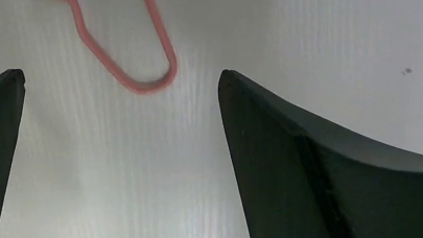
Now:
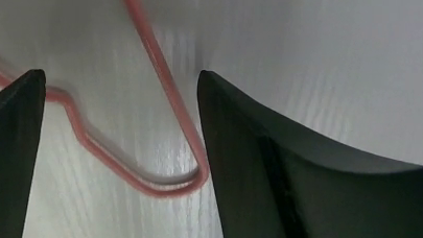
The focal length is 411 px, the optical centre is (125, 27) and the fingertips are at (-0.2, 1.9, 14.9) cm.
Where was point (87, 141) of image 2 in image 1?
[88, 39]
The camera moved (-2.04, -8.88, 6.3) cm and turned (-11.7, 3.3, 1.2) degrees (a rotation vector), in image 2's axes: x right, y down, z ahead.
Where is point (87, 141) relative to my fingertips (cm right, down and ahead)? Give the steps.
Same point in image 1: (88, 39)
Lens distortion: small
With the camera's turn undone = (88, 39) rotated by (11.7, -3.3, -1.2) degrees = (63, -45)
Shift in y = -45 - 141 = -186 px
Pixels from centre = -45 - 27 = -72 px
Depth = (focal length · move down - pixels from centre · move ahead) / shift = (411 · (-8.88) - (-72) · 6.3) / (-186) = (-3649.68 - (-453.6)) / (-186) = -3196.08 / (-186) = 17.2 cm
Right of the camera = (x - centre x) · depth / focal length = (87 - 125) · 17.2 / 411 = -1.6 cm
Down from the camera = (y - centre y) · depth / focal length = (141 - 27) · 17.2 / 411 = 4.8 cm
Offset = (right, down, depth) - fingertips = (-1.6, 4.8, 17.2) - (-0.2, 1.9, 14.9) = (-1.4, 2.9, 2.3) cm
Between the fingers? no
